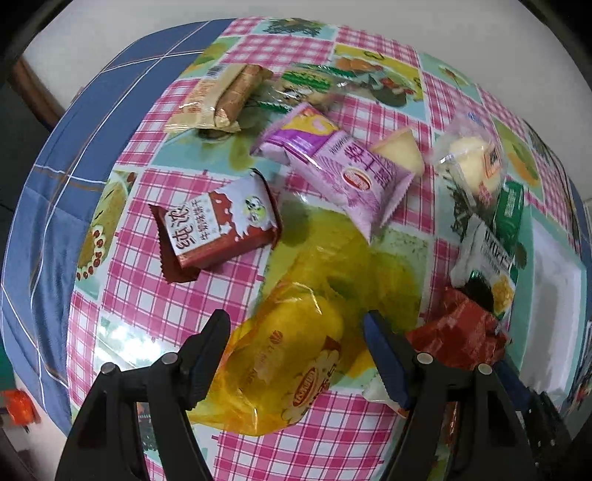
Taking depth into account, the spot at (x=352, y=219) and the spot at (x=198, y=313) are 114 millimeters apart.
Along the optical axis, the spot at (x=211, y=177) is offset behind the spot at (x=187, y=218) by 30 millimeters.
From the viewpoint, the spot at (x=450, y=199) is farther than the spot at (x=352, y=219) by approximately 33 millimeters.
